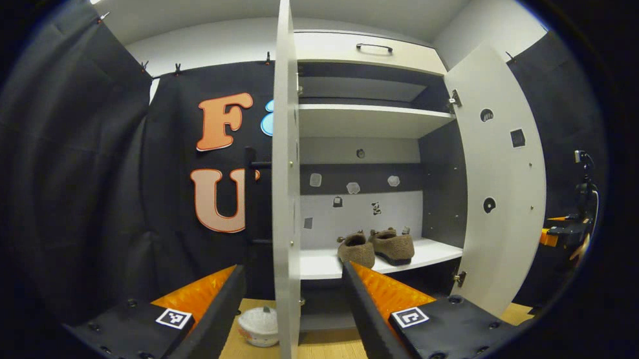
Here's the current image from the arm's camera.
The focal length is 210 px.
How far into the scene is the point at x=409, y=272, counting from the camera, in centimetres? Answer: 70.8 centimetres
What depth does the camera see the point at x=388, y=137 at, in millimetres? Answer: 766 millimetres
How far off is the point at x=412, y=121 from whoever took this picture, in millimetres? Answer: 560 millimetres
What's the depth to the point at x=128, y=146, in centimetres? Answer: 59.5 centimetres
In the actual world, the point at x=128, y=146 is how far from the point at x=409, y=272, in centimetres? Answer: 132.9 centimetres
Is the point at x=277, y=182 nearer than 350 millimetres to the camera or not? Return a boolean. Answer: true
